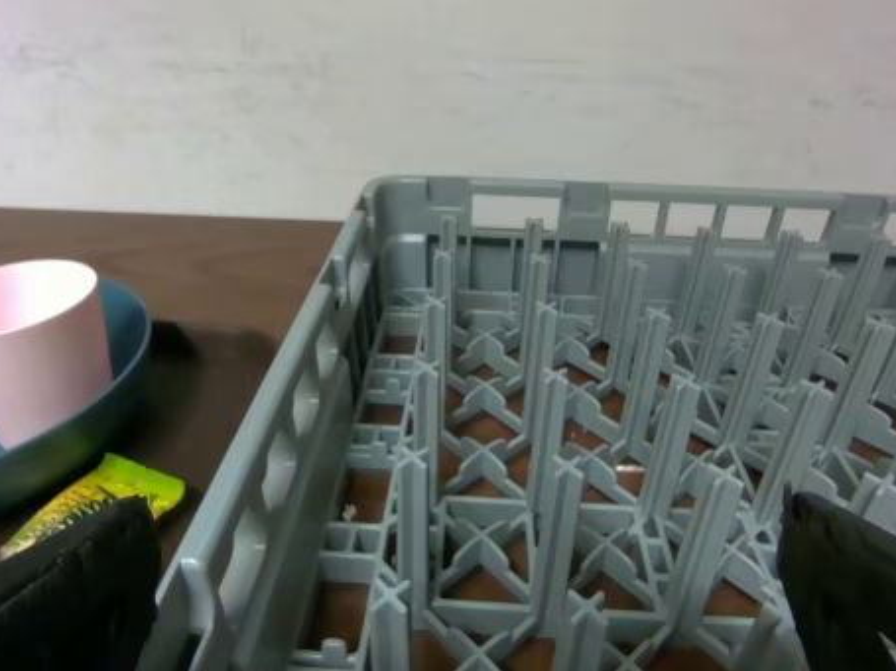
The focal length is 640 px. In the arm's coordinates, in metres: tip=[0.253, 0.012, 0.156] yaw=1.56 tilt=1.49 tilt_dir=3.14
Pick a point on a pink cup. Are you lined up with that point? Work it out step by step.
Pink cup: pixel (18, 339)
Where the gripper would land if lowered straight down: below the picture
Gap right in the picture ≈ -0.198 m
Gap up in the picture ≈ 0.176 m
Picture right, in the arm's axes = (cos(yaw), sin(yaw)) = (cos(1.56), sin(1.56)) = (0.011, 1.000)
Picture up, in the arm's axes = (-sin(yaw), cos(yaw)) = (-1.000, 0.011)
Move = gap right × picture right + gap up × picture up = -0.198 × (0.011, 1.000) + 0.176 × (-1.000, 0.011) = (-0.178, -0.196) m
Target = tip + move = (0.253, 0.012) + (-0.178, -0.196) = (0.075, -0.184) m
Distance to move = √((-0.178)² + (-0.196)²) = 0.265 m
Lined up (within 0.02 m)? 0.265 ≥ 0.02, so no
